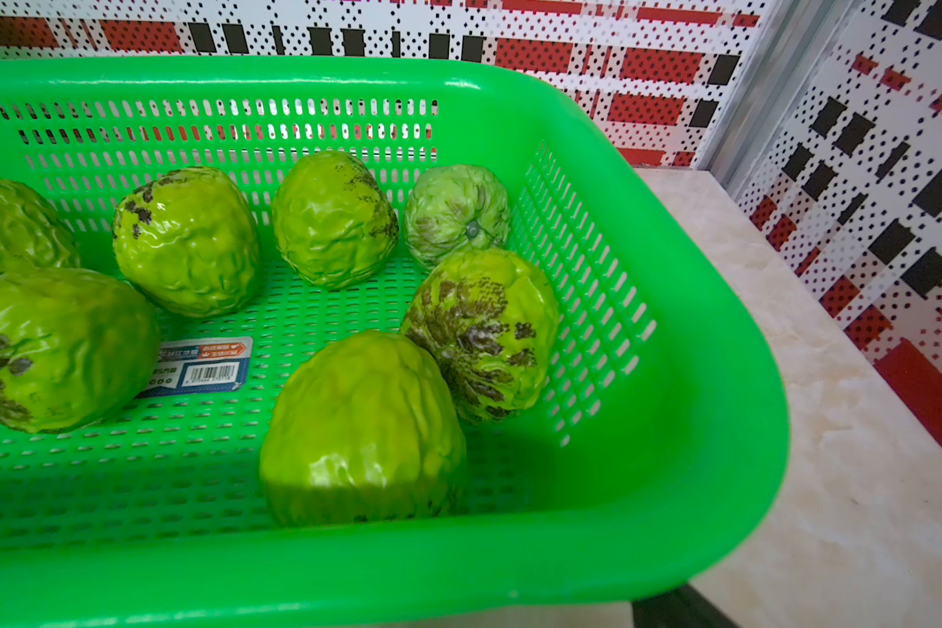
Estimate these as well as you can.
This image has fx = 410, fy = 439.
To list the small printed label seen at 206,364 after the green custard apple seen at 363,452 when naming things across the image from one edge to the other, which edge, right or left, do you begin at?

right

If this image were displayed normally, would the small printed label seen at 206,364 show up on the right or left half?

left

